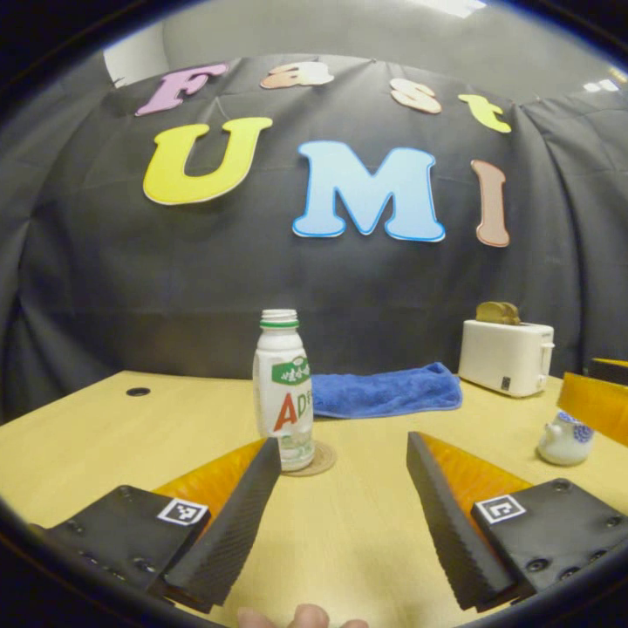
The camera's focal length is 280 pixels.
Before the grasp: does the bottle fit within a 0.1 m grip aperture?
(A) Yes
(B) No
A
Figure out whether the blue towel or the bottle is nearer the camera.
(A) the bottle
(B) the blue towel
A
